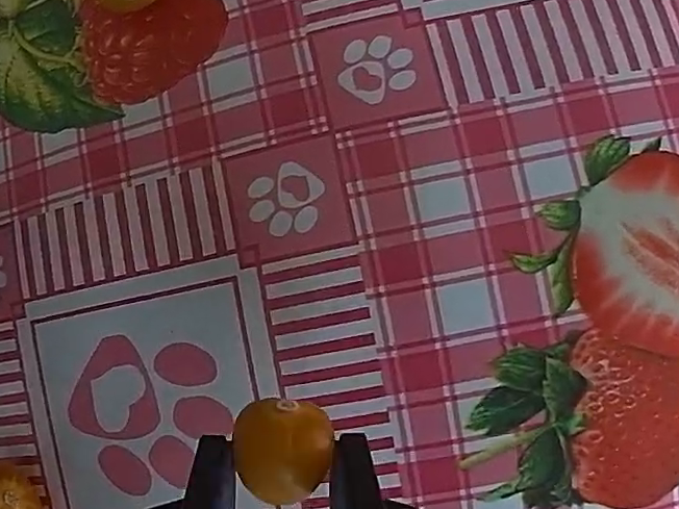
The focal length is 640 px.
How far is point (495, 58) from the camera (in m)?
0.147
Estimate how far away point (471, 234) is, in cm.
14.8
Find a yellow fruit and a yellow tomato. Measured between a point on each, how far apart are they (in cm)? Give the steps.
Yellow fruit: pixel (1, 503), depth ≈ 16.4 cm
Yellow tomato: pixel (279, 441), depth ≈ 11.4 cm
Difference across the image ≈ 8.5 cm
Depth difference = 16.4 - 11.4 = 5.0 cm
Straight-line distance = sqrt(difference across the image^2 + depth difference^2) = sqrt(8.5^2 + 5.0^2) = 9.9 cm
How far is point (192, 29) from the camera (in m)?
0.168
